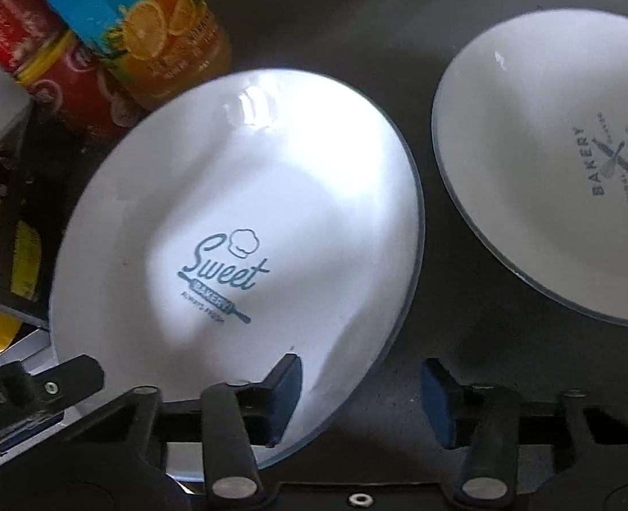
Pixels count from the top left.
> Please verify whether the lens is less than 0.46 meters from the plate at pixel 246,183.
yep
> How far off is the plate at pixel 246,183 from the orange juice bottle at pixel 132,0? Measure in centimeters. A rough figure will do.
14 centimeters
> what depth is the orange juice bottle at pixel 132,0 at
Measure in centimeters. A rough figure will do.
20 centimeters
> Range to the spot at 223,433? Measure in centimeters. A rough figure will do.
7 centimeters
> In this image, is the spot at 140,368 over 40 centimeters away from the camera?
nope
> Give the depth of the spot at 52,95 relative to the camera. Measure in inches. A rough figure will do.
10 inches
